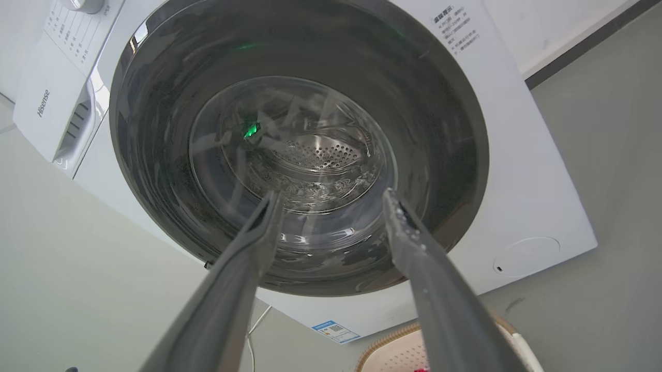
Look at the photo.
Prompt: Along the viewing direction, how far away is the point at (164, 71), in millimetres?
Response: The camera is 287 millimetres from the point at (164, 71).

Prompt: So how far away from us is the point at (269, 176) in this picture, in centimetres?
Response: 43.9 centimetres from the camera.

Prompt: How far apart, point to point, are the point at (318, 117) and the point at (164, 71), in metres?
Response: Around 0.191 metres, point to point.

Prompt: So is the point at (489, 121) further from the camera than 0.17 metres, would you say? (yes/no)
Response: yes

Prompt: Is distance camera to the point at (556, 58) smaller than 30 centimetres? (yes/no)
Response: no

